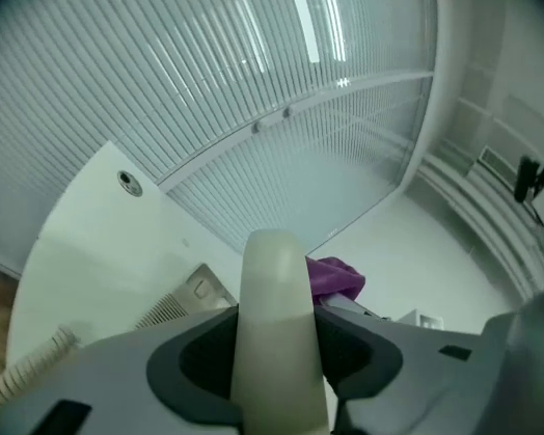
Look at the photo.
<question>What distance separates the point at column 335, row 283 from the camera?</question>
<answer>That's 16.4cm.</answer>
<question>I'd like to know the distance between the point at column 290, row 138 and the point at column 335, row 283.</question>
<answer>It's about 51.0cm.</answer>
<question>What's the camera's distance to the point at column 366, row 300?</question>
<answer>Its depth is about 103.9cm.</answer>
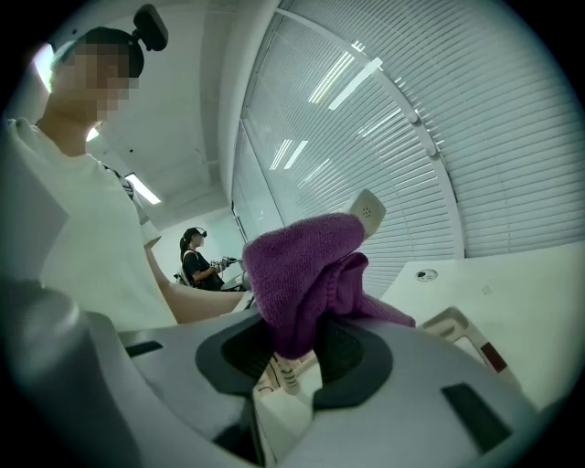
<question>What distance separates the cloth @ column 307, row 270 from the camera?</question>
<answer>That's 7.7cm.</answer>
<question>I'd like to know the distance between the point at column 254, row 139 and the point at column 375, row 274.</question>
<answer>It's about 144.4cm.</answer>
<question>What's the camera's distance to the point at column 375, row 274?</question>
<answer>Its depth is about 60.2cm.</answer>
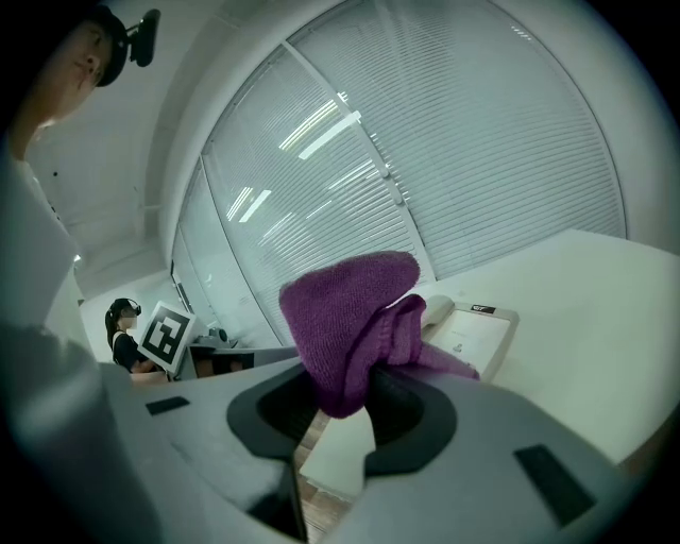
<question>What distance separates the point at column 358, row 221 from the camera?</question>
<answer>That's 63.5cm.</answer>
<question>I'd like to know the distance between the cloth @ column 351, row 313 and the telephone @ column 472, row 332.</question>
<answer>It's about 22.4cm.</answer>
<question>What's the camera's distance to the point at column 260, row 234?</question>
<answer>Its depth is about 88.2cm.</answer>
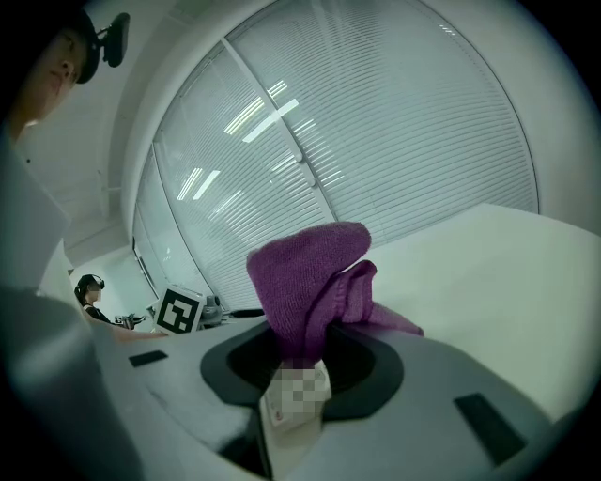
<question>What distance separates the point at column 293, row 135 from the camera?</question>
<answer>That's 48.4cm.</answer>
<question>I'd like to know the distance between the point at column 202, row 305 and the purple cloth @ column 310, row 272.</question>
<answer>It's about 17.4cm.</answer>
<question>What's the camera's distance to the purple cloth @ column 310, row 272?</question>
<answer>Its depth is about 7.6cm.</answer>
